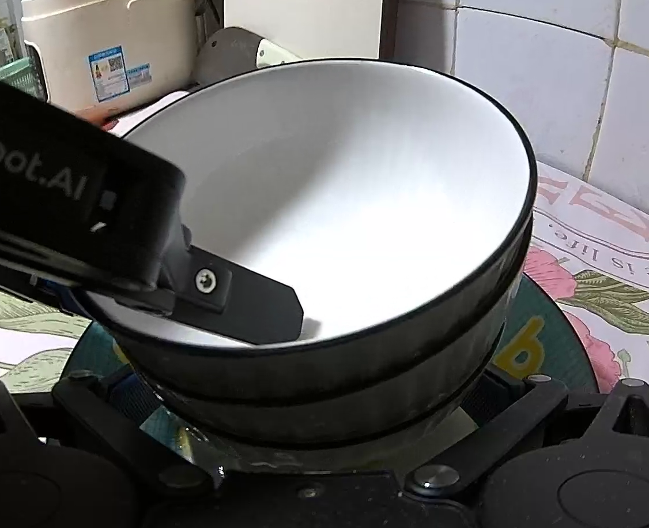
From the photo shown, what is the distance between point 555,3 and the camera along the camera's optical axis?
10.45 inches

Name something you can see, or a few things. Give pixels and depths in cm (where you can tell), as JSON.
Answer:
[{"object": "teal plate", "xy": [545, 340]}, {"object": "rice cooker", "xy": [106, 34], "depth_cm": 42.2}]

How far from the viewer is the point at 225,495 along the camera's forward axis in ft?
0.177

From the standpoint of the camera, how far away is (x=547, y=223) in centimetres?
29.0

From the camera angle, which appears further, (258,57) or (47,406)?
(258,57)

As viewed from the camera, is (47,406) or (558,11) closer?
(47,406)

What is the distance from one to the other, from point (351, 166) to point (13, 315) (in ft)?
0.853

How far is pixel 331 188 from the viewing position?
0.149 m

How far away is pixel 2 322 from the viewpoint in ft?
0.784

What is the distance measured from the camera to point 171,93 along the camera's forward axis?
0.538m

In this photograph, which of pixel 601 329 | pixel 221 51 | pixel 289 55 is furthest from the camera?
pixel 221 51

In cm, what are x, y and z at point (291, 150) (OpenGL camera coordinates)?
(-1.1, 4.0, -14.7)

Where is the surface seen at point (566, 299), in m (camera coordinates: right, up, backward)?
(0.152, -0.023, -0.238)

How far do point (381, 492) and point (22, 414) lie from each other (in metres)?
0.068

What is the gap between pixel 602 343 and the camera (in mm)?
210

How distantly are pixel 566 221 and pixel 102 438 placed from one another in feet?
1.060

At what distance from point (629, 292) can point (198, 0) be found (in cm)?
58.5

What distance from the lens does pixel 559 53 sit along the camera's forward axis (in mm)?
292
